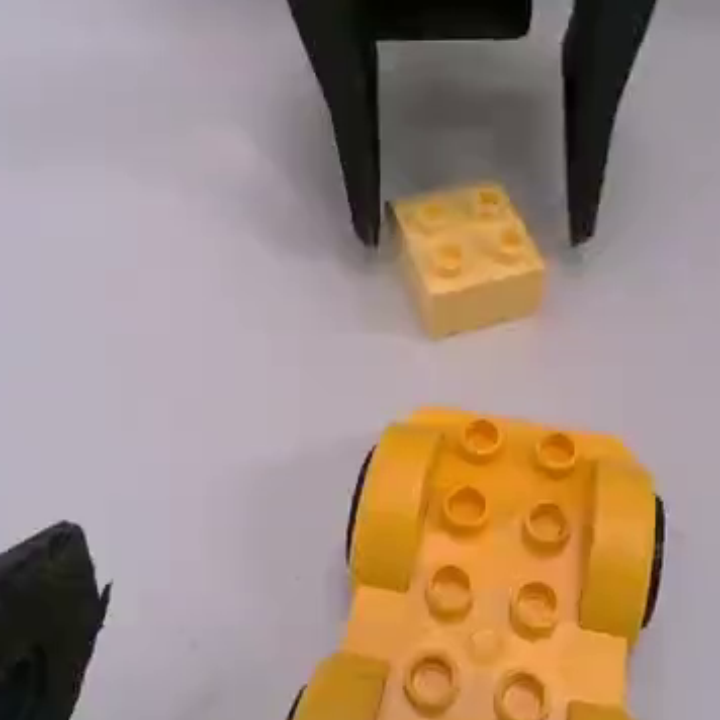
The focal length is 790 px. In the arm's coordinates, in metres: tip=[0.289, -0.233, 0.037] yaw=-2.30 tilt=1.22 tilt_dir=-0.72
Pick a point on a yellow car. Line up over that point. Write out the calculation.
Yellow car: at (504, 547)
Where the gripper would land: (487, 698)
Gap right in the picture: about 0.003 m
Gap up in the picture: about 0.027 m
Picture right, in the arm's axes = (cos(yaw), sin(yaw)) = (cos(-2.30), sin(-2.30)) = (-0.666, -0.746)
Picture up, in the arm's axes = (-sin(yaw), cos(yaw)) = (0.746, -0.666)
Move = gap right * picture right + gap up * picture up = 0.003 * (-0.666, -0.746) + 0.027 * (0.746, -0.666) = (0.018, -0.020) m
Goal = tip + move = (0.289, -0.233) + (0.018, -0.020) = (0.307, -0.253) m
Distance to move = sqrt(0.018^2 + (-0.020)^2) = 0.027 m
Lined up before moving (within 0.02 m)? 0.027 >= 0.02, so no
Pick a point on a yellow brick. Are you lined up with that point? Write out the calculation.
Yellow brick: at (472, 263)
Where the gripper would land: (487, 698)
Gap right in the picture: about -0.003 m
Gap up in the picture: about 0.106 m
Picture right, in the arm's axes = (cos(yaw), sin(yaw)) = (cos(-2.30), sin(-2.30)) = (-0.666, -0.746)
Picture up, in the arm's axes = (-sin(yaw), cos(yaw)) = (0.746, -0.666)
Move = gap right * picture right + gap up * picture up = -0.003 * (-0.666, -0.746) + 0.106 * (0.746, -0.666) = (0.081, -0.068) m
Goal = tip + move = (0.289, -0.233) + (0.081, -0.068) = (0.370, -0.301) m
Distance to move = sqrt(0.081^2 + (-0.068)^2) = 0.106 m
Lined up (within 0.02 m)? 0.106 >= 0.02, so no
